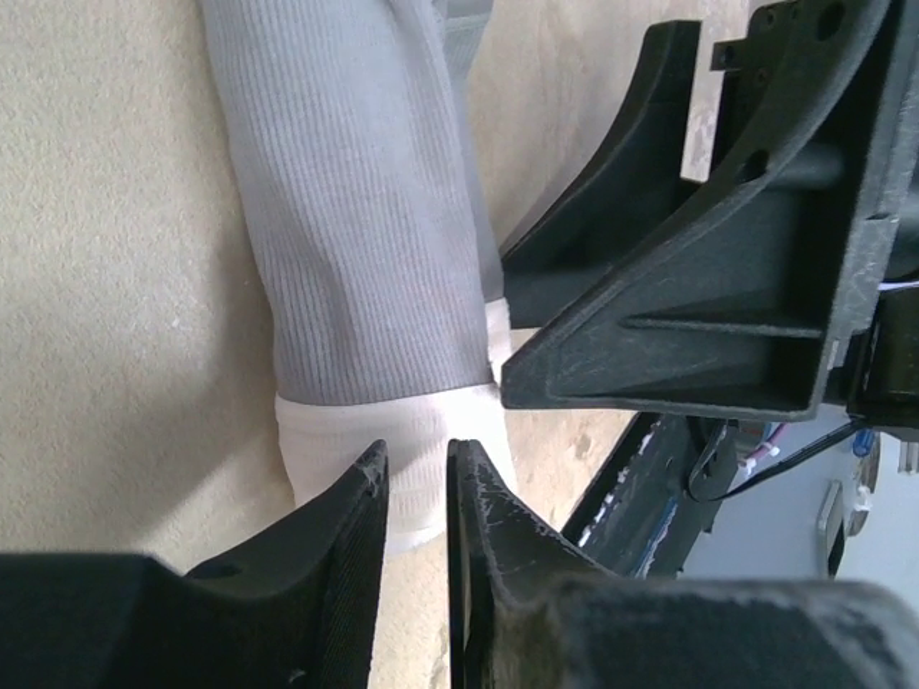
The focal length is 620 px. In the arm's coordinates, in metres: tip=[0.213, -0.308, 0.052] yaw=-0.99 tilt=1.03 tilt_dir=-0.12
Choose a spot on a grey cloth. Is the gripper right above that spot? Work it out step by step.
Grey cloth: at (341, 72)
Where the gripper would land: (412, 449)
Offset right in the picture: about -0.013 m
Offset up in the picture: about 0.088 m
Picture right, in the arm's axes = (cos(yaw), sin(yaw)) = (cos(-0.99), sin(-0.99)) = (0.549, -0.836)
Picture up, in the arm's axes = (-sin(yaw), cos(yaw)) = (0.836, 0.549)
Move = offset right * picture right + offset up * picture up = -0.013 * (0.549, -0.836) + 0.088 * (0.836, 0.549) = (0.066, 0.059) m
Goal = tip + move = (0.213, -0.308) + (0.066, 0.059) = (0.279, -0.249) m
Distance to move = sqrt(0.066^2 + 0.059^2) = 0.089 m
Lined up (within 0.02 m)? 0.089 >= 0.02, so no
